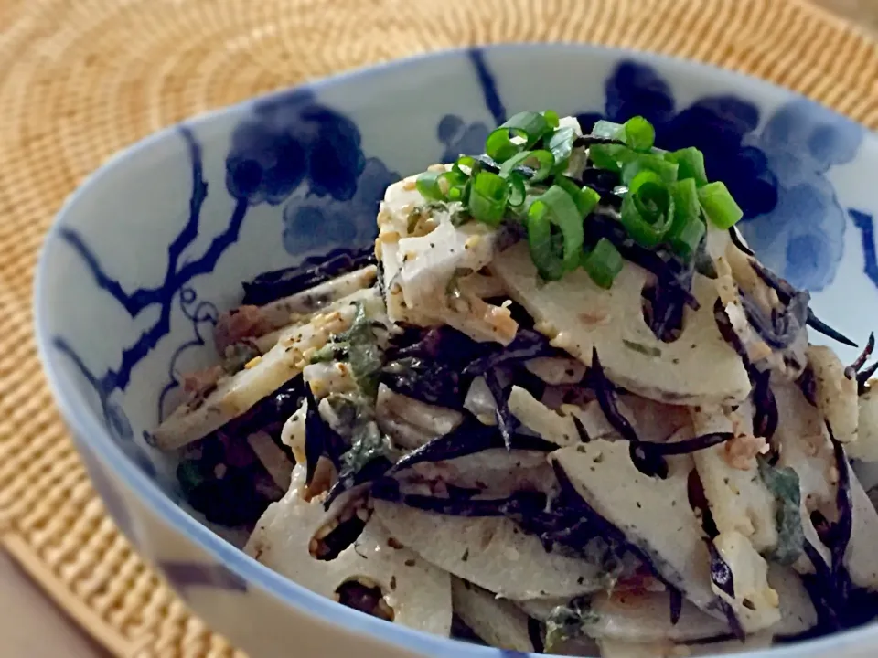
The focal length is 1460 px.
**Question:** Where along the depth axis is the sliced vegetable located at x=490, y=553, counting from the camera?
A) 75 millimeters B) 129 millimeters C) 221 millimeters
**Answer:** C) 221 millimeters

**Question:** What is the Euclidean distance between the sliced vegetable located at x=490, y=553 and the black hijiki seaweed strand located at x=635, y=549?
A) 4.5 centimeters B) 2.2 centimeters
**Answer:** B) 2.2 centimeters

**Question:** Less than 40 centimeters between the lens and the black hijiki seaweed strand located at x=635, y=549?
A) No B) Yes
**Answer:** B) Yes

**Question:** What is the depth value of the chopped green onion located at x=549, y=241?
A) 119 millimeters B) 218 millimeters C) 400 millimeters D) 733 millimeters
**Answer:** B) 218 millimeters

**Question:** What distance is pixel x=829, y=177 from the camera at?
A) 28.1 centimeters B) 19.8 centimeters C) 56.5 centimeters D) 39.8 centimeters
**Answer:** A) 28.1 centimeters

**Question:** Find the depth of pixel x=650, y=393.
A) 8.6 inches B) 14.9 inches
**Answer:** A) 8.6 inches

